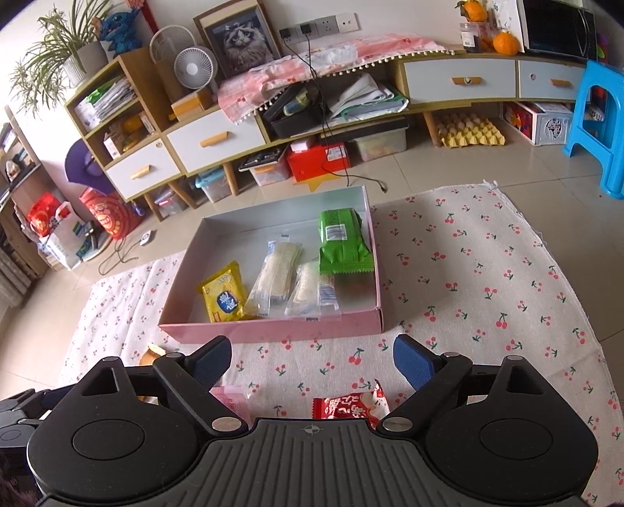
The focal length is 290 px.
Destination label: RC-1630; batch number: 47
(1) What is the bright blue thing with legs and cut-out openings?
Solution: A plastic stool
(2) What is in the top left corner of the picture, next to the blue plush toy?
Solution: It is a potted plant with long green leaves.
(3) Give the depth of the spot at 445,428 relative to the camera. Roughly is fine.
Solution: 2 in.
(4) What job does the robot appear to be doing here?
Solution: Packing items into a box
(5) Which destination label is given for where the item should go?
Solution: The destination label is RC-1630.
